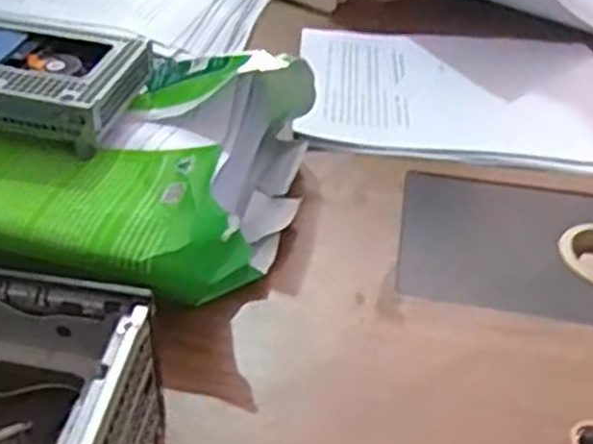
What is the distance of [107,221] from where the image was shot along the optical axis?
0.484 meters

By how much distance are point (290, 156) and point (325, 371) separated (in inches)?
8.50

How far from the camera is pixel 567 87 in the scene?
759mm

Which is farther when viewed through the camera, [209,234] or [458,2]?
[458,2]

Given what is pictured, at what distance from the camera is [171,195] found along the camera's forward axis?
1.627 feet

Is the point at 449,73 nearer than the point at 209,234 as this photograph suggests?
No

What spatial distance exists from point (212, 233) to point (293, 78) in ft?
0.623

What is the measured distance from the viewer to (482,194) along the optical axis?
0.626 meters

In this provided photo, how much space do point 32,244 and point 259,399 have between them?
0.176 metres

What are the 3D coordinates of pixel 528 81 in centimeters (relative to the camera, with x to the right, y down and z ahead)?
(22.8, -13.9, 76.2)

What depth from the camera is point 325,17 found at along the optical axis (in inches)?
34.96

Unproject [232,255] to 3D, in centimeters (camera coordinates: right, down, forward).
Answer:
(-3.9, 2.0, 45.6)

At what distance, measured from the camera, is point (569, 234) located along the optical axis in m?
0.590

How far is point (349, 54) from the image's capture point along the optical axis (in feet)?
2.601

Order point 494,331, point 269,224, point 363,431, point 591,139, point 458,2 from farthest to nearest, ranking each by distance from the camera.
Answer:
point 458,2
point 591,139
point 269,224
point 494,331
point 363,431

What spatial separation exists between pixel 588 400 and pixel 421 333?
0.105 m

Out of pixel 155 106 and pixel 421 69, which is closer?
pixel 155 106

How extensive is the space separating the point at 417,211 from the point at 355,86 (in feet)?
0.614

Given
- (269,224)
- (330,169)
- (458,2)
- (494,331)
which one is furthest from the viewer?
(458,2)

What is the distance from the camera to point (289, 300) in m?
0.518

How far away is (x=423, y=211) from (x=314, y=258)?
0.346 ft

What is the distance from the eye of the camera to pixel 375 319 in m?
0.510

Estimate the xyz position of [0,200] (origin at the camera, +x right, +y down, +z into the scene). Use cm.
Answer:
(-20.4, -1.5, 51.1)
